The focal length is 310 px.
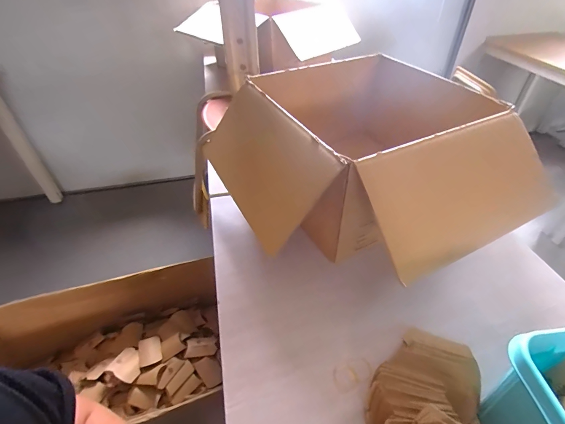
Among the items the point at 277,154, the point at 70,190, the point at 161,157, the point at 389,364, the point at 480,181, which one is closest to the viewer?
the point at 389,364

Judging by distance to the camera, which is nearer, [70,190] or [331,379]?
[331,379]

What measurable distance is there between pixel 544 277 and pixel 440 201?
281 mm

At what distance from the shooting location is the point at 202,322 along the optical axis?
0.978m

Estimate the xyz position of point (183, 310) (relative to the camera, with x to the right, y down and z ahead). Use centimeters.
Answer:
(-30.8, 30.9, 98.4)

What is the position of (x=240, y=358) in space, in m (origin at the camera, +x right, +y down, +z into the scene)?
(-0.060, 0.212, 0.454)

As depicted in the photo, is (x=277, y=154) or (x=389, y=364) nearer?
(x=389, y=364)

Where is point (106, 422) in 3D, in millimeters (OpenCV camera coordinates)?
(-205, 246, 373)

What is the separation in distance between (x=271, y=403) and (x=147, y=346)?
625 mm

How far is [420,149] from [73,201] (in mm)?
2219

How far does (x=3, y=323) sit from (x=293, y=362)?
0.875 m

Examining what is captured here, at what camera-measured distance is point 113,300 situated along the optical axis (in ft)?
3.113

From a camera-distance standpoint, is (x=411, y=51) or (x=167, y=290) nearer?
(x=167, y=290)

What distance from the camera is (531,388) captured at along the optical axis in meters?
0.283

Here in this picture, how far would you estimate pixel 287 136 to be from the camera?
54.6 cm

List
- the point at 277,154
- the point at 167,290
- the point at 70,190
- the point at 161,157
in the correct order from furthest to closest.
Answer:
the point at 70,190
the point at 161,157
the point at 167,290
the point at 277,154

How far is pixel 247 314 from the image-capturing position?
513mm

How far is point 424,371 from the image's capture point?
397mm

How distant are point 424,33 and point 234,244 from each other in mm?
1870

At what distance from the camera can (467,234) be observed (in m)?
0.447

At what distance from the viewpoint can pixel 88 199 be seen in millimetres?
2045

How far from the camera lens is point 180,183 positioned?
204.5 centimetres

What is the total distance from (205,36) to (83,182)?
121.4 centimetres
